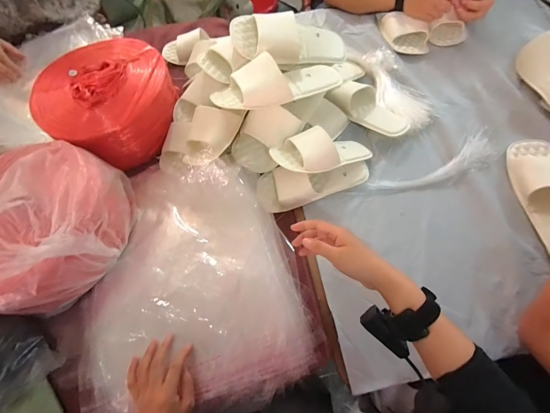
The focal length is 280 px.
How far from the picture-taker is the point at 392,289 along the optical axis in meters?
0.354

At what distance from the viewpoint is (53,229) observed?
0.385m

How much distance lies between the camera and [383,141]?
2.077 ft

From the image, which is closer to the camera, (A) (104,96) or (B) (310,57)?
(A) (104,96)

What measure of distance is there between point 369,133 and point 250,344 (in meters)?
0.499

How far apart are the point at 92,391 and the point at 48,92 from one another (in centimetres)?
54.2

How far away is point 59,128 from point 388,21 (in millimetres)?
815

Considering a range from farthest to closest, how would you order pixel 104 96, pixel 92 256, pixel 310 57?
pixel 310 57 → pixel 104 96 → pixel 92 256

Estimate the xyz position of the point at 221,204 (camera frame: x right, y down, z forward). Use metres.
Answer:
(-0.103, -0.004, 0.548)

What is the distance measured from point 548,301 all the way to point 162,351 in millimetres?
585

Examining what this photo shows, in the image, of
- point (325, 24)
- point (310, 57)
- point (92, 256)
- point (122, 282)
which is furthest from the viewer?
point (325, 24)

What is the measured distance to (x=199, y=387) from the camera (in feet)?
1.469

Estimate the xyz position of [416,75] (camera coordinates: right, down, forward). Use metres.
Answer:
(0.352, -0.326, 0.707)

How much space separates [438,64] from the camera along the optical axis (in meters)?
0.716

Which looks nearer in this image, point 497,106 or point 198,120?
point 198,120

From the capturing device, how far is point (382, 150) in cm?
62.4

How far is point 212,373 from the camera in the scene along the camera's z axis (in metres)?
0.453

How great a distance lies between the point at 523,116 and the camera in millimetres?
617

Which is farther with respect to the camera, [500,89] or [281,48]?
[500,89]

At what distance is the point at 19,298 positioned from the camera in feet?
1.347

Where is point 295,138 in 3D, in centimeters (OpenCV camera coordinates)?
(4.0, -13.2, 55.5)

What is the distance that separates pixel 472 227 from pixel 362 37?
57.7 centimetres

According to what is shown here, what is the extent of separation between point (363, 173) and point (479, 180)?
0.222m
